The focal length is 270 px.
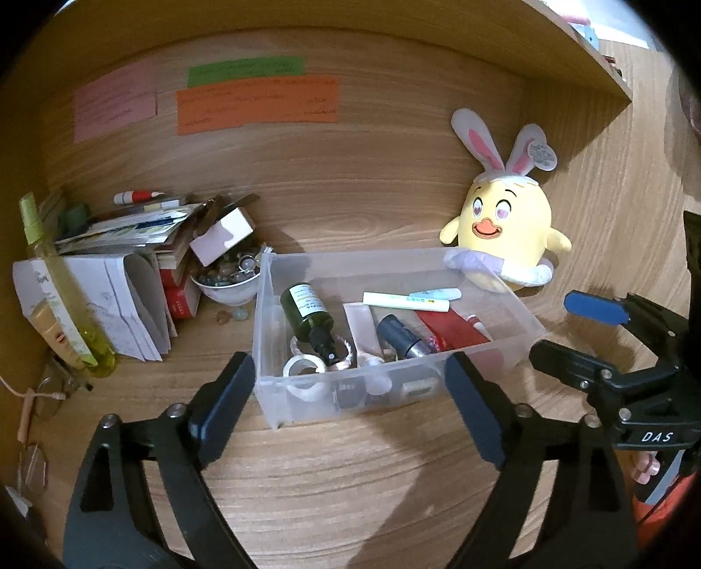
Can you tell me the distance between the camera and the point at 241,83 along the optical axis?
0.781ft

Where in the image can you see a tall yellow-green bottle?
[65, 288]

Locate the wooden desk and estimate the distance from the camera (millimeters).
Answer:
(351,481), 167 millimeters

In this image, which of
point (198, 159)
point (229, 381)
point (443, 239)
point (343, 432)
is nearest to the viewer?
point (229, 381)

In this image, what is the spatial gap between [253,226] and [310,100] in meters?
0.174

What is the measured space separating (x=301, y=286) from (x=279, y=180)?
0.153 m

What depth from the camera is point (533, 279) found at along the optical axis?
0.286 metres

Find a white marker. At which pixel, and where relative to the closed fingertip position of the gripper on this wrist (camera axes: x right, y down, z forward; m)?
[410,301], offset (0.073, -0.012, 0.190)

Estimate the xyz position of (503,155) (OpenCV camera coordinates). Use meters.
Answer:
(0.268, -0.223, 0.377)

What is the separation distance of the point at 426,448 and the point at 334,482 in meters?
0.082

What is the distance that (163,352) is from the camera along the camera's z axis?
0.242 m

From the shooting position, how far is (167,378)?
8.78 inches

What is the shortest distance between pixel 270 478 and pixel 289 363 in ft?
0.331

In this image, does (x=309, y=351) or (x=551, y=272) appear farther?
(x=551, y=272)

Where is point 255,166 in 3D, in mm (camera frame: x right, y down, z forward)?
(-122, -149, 308)

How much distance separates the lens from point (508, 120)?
1.114 ft

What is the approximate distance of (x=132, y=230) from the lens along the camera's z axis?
19.9cm

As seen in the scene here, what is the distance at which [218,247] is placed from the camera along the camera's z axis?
27.6cm

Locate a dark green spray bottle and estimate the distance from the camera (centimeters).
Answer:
[308, 315], 24.9 centimeters

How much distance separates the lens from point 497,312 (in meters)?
0.277

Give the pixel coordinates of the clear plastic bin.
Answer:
[394, 350]

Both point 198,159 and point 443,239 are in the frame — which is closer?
point 198,159
